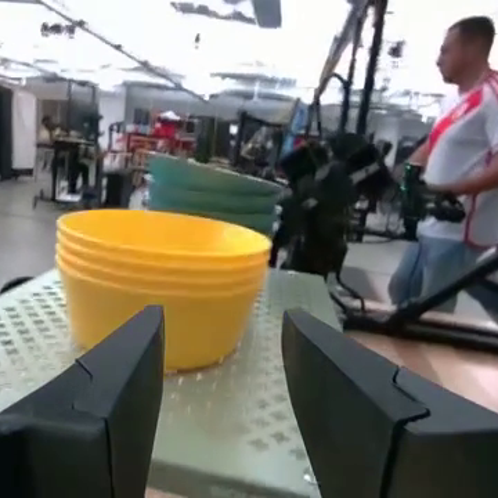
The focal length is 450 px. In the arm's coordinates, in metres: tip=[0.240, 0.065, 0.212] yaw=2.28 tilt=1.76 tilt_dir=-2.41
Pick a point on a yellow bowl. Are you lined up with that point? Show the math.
Yellow bowl: at (205, 317)
Spot straight below the gripper: below the picture
Offset right in the picture ≈ 0.000 m
Offset up in the picture ≈ 0.108 m
Picture right, in the arm's axes = (cos(yaw), sin(yaw)) = (cos(2.28), sin(2.28)) = (-0.651, 0.759)
Picture up, in the arm's axes = (-sin(yaw), cos(yaw)) = (-0.759, -0.651)
Move = offset right * picture right + offset up * picture up = 0.000 * (-0.651, 0.759) + 0.108 * (-0.759, -0.651) = (-0.082, -0.070) m
New position = tip + move = (0.240, 0.065) + (-0.082, -0.070) = (0.158, -0.005) m
Length of the move = sqrt((-0.082)^2 + (-0.070)^2) = 0.108 m
Lined up (within 0.02 m)? 0.108 >= 0.02, so no
